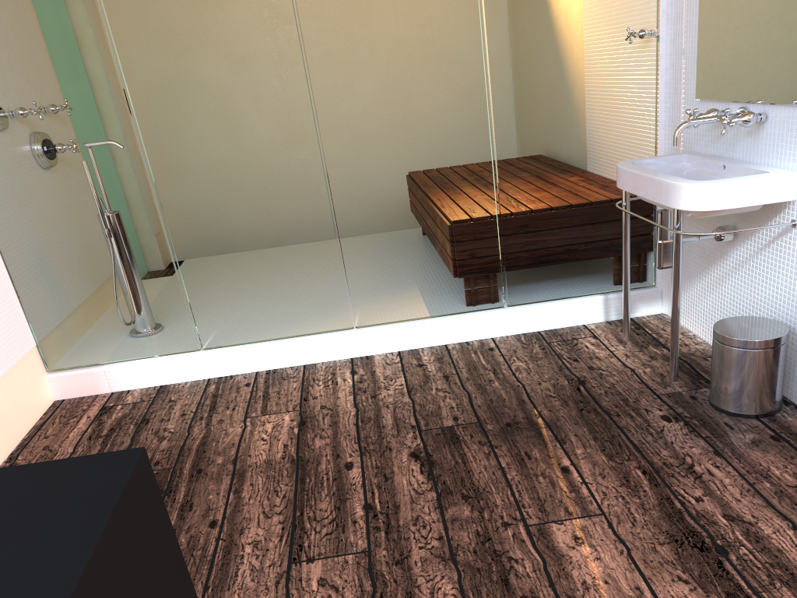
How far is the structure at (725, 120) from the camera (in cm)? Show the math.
Edges: (673, 134), (765, 113)
Real span ~ 30.8 cm
Span in pixels = sqrt((765 - 673)**2 + (134 - 113)**2) = 94 px
Focal length ~ 690 px
Depth = focal length * real span / span in pixels = 690 * 30.8 / 94 = 226.1 cm
